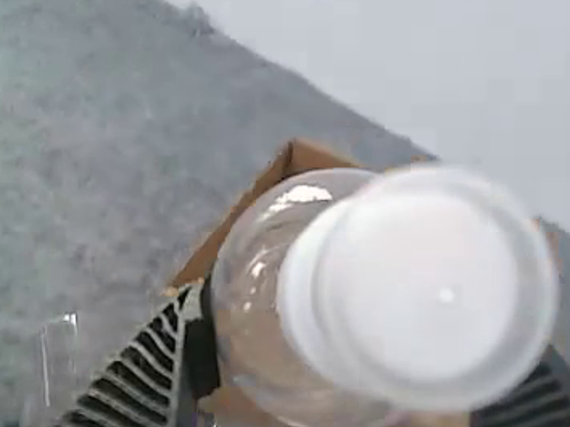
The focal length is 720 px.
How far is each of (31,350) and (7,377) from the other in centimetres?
1.8

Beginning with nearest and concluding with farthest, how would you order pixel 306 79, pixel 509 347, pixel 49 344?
pixel 509 347, pixel 49 344, pixel 306 79

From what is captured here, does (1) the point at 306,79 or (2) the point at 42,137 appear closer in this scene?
(2) the point at 42,137

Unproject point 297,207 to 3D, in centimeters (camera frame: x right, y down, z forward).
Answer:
(0.2, -0.1, 12.2)

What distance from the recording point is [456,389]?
0.072 metres

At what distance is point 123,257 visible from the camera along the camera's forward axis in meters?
0.427

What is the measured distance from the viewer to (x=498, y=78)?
1.906ft

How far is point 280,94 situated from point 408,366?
55.2cm

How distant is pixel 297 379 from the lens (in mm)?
117

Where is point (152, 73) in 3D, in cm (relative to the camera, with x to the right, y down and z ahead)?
(-10.8, -11.5, 59.8)

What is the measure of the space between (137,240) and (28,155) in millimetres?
101

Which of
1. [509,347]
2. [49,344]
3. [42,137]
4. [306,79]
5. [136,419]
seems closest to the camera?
[509,347]

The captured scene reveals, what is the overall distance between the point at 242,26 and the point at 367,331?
2.177 ft

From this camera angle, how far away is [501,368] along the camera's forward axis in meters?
0.072

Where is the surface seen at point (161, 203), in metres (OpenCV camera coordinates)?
(-0.079, -0.007, 0.478)

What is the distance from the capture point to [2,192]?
1.448 ft

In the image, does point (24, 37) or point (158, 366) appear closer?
point (158, 366)

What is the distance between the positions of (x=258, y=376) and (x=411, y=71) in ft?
1.767

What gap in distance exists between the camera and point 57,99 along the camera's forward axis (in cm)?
54.7

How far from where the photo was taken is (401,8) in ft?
1.985

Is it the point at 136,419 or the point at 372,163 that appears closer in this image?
the point at 136,419

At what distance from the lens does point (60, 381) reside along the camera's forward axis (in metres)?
0.349
